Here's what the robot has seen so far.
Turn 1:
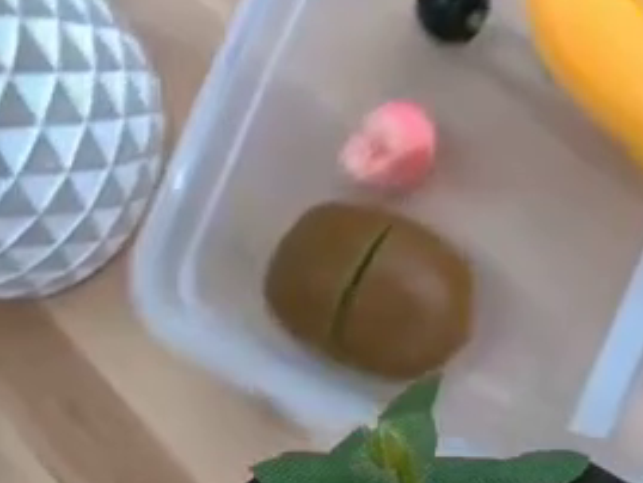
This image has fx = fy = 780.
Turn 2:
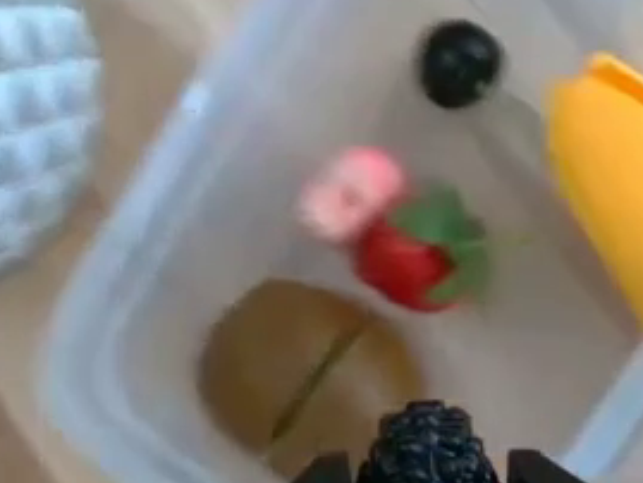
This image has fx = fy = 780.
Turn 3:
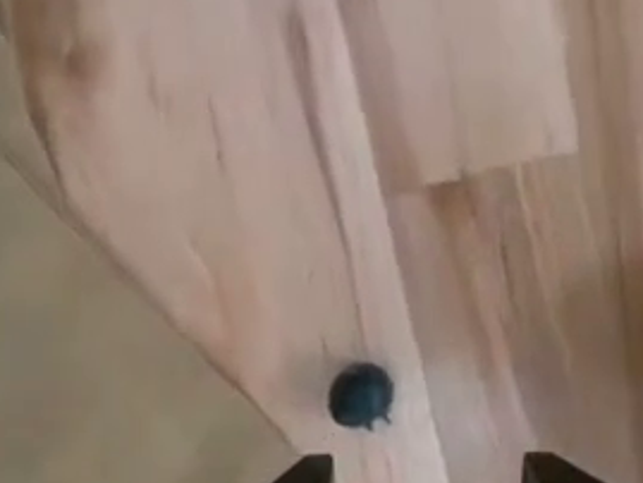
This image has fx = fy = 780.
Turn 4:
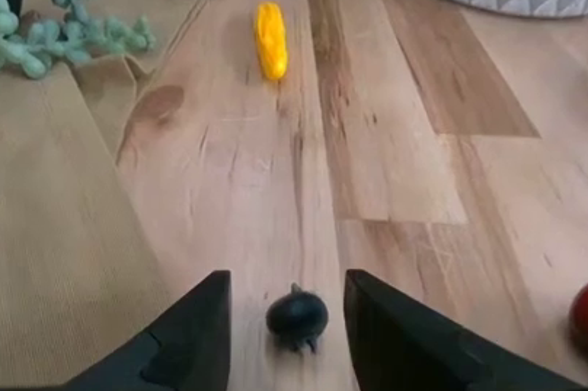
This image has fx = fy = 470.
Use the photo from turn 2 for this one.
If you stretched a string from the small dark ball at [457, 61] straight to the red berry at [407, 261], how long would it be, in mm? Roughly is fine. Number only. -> 59
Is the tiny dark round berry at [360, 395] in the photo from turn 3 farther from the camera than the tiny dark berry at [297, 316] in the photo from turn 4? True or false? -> true
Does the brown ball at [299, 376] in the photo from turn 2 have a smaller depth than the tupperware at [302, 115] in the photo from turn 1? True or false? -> true
